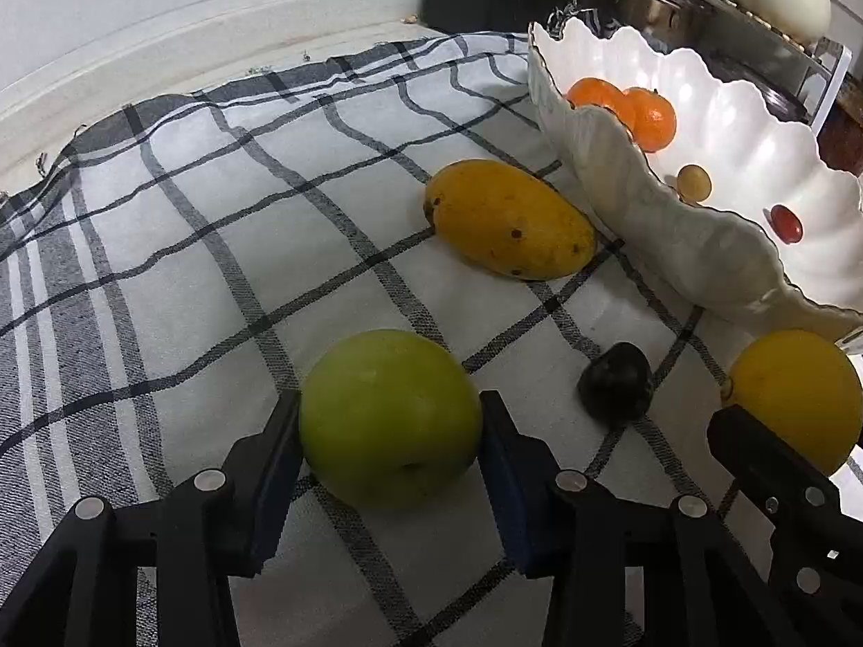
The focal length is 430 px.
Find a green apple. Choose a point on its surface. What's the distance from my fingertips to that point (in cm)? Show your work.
Where the fingertips would meet: pixel (389, 403), depth ~ 13.1 cm
Green apple: pixel (388, 416), depth ~ 9.2 cm
Forward = object depth - fingertip depth = 9.2 - 13.1 = -3.9 cm
Right of the fingertips ~ 0.0 cm
Down from the fingertips ~ -0.7 cm
Total distance = sqrt(forward**2 + right**2 + down**2) = sqrt((-3.9)**2 + 0.0**2 + (-0.7)**2) = 4.0 cm
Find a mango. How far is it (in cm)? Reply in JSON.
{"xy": [500, 217], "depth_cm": 15.3}
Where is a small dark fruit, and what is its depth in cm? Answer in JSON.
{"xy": [615, 389], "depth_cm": 12.5}
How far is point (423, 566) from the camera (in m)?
0.105
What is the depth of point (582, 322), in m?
0.162
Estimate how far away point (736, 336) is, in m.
0.158
